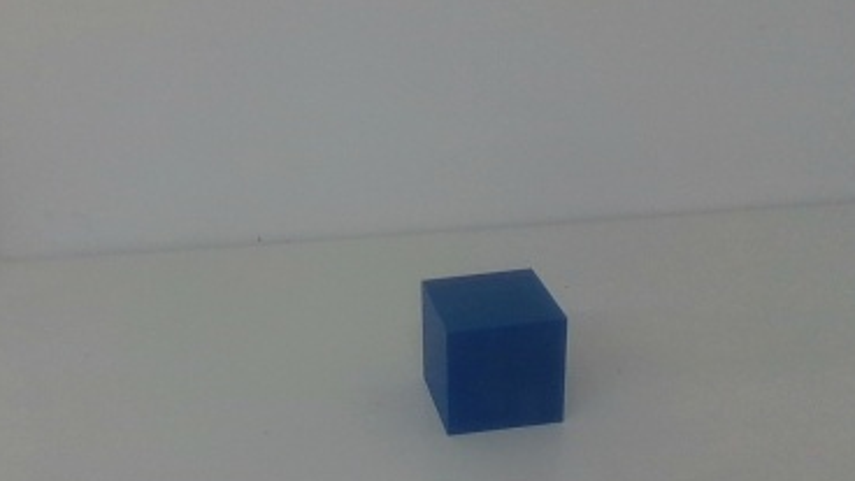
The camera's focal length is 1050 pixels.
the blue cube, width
6 centimetres

